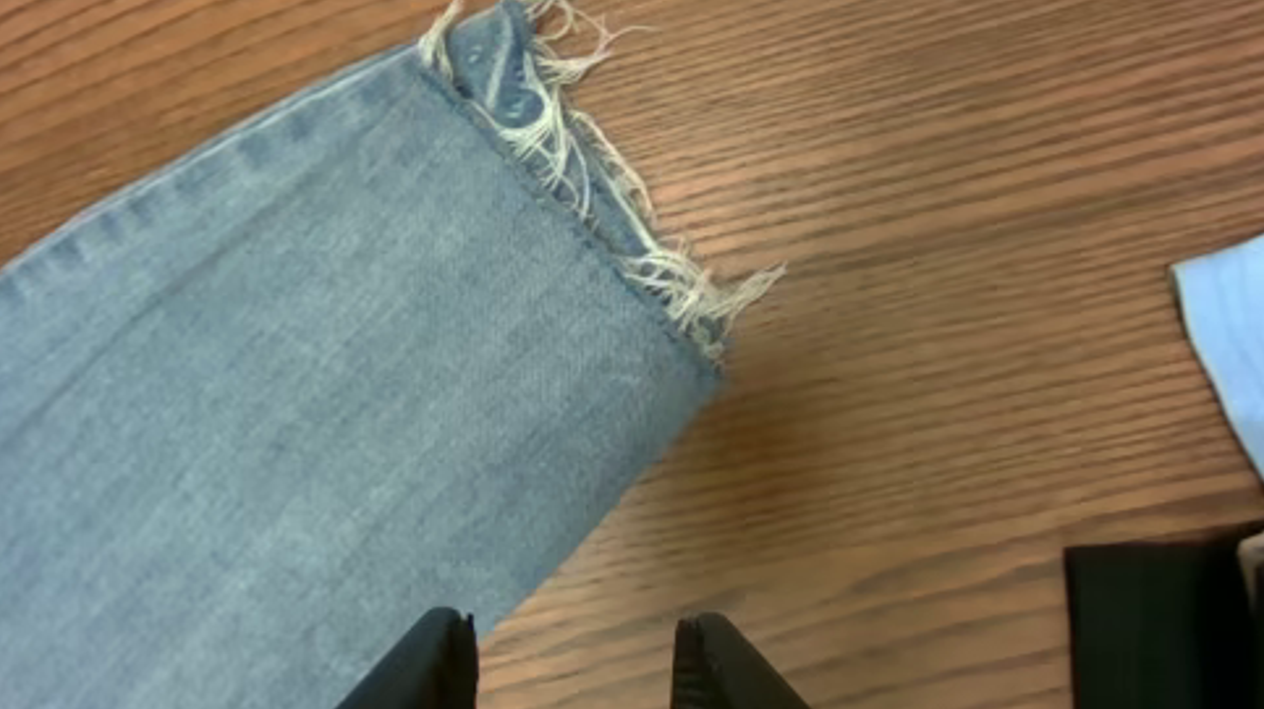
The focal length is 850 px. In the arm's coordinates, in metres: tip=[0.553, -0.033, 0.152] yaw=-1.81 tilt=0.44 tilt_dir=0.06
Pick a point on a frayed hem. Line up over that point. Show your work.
Frayed hem: pixel (558, 139)
Where the gripper would land: (645, 456)
Offset right in the image ≈ -0.027 m
Offset up in the image ≈ 0.092 m
Image right, in the arm's axes = (cos(yaw), sin(yaw)) = (cos(-1.81), sin(-1.81)) = (-0.237, -0.972)
Image up, in the arm's axes = (-sin(yaw), cos(yaw)) = (0.972, -0.237)
Move = offset right × image right + offset up × image up = -0.027 × (-0.237, -0.972) + 0.092 × (0.972, -0.237) = (0.096, 0.004) m
Target = tip + move = (0.553, -0.033) + (0.096, 0.004) = (0.649, -0.029) m
Length of the move = √(0.096² + 0.004²) = 0.096 m
Lined up before the move (within 0.02 m)? 0.096 ≥ 0.02, so no
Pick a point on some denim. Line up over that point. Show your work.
Denim: pixel (278, 417)
Where the gripper would land: (645, 456)
Offset right in the image ≈ -0.116 m
Offset up in the image ≈ 0.009 m
Image right, in the arm's axes = (cos(yaw), sin(yaw)) = (cos(-1.81), sin(-1.81)) = (-0.237, -0.972)
Image up, in the arm's axes = (-sin(yaw), cos(yaw)) = (0.972, -0.237)
Move = offset right × image right + offset up × image up = -0.116 × (-0.237, -0.972) + 0.009 × (0.972, -0.237) = (0.036, 0.111) m
Target = tip + move = (0.553, -0.033) + (0.036, 0.111) = (0.589, 0.078) m
Length of the move = √(0.036² + 0.111²) = 0.117 m
Lined up before the move (within 0.02 m)? 0.117 ≥ 0.02, so no
